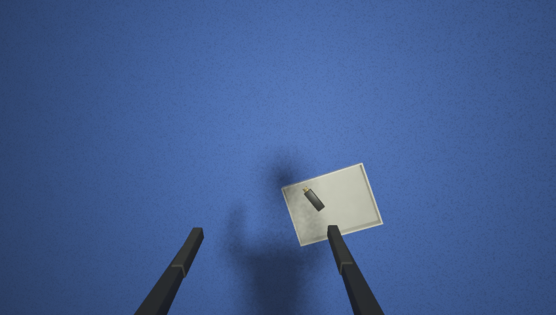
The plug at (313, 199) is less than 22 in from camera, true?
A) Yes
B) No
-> A)
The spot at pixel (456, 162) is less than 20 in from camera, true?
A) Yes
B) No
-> A)
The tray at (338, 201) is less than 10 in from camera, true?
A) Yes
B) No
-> B)
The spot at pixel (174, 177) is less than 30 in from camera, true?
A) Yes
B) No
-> A)
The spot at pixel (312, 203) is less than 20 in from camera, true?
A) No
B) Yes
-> B)
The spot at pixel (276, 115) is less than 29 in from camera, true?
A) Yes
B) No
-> A)
